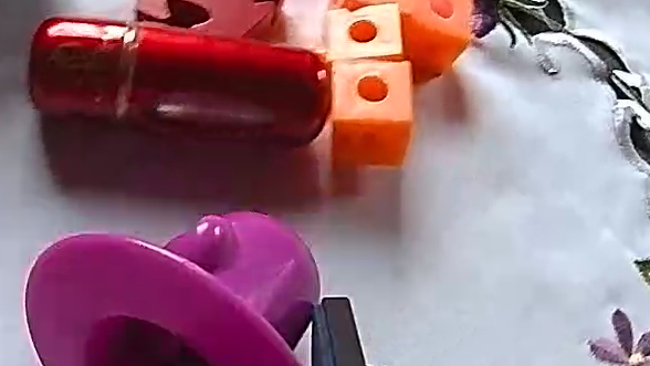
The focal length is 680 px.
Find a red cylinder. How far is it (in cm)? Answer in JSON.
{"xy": [147, 75], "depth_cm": 15.1}
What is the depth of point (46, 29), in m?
0.15
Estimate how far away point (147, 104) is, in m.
0.15
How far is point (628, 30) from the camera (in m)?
0.24
